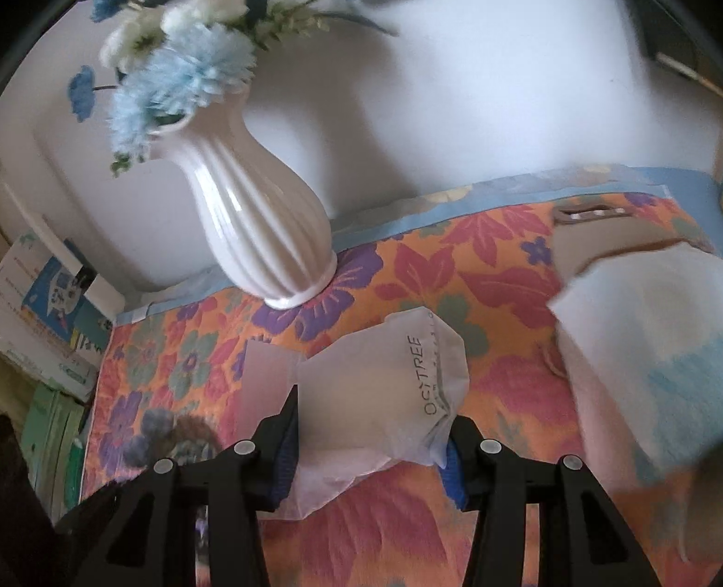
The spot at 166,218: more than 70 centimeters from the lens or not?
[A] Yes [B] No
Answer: B
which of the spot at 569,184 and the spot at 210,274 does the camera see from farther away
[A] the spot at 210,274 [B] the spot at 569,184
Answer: A
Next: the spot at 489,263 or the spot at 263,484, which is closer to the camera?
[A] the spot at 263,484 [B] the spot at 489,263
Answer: A
